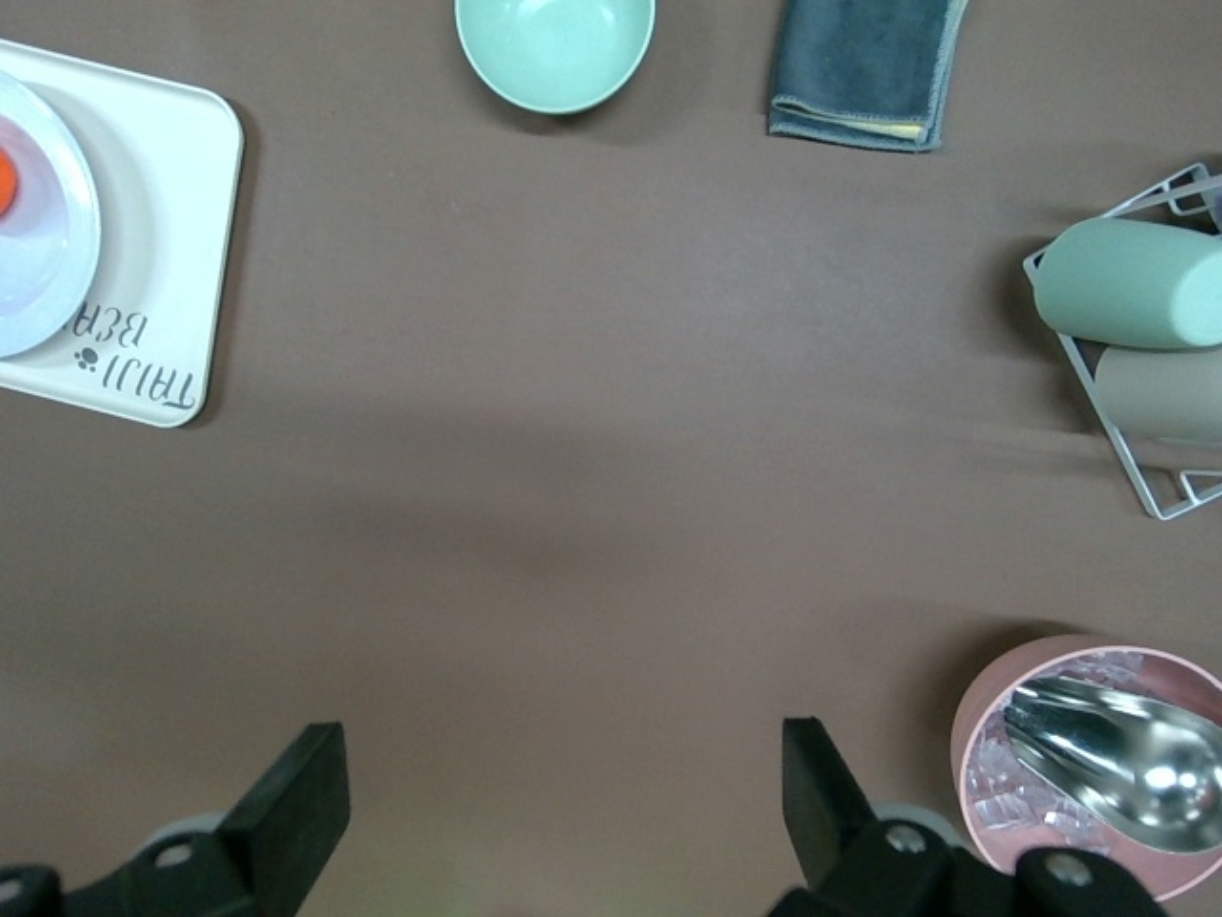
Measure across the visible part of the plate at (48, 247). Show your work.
True span ≈ 17.4 cm
Opposite edges: (50, 107), (50, 335)
Span in pixels = 335 - 107 = 228 px
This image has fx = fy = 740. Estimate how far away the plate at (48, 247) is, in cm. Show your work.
Distance from the camera = focal length * true span / span in pixels = 740 * 17.4 / 228 = 56.5 cm
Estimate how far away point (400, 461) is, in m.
0.601
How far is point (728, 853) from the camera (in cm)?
62.9
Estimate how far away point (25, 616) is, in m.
0.646
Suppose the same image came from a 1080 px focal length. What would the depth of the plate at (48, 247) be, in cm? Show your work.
Distance from the camera = focal length * true span / span in pixels = 1080 * 17.4 / 228 = 82.4 cm
